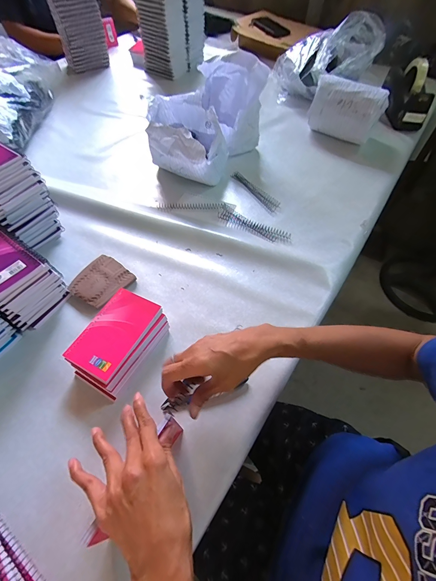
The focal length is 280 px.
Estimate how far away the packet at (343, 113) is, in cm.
73.4
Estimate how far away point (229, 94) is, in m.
0.645
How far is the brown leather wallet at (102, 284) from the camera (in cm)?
49.6
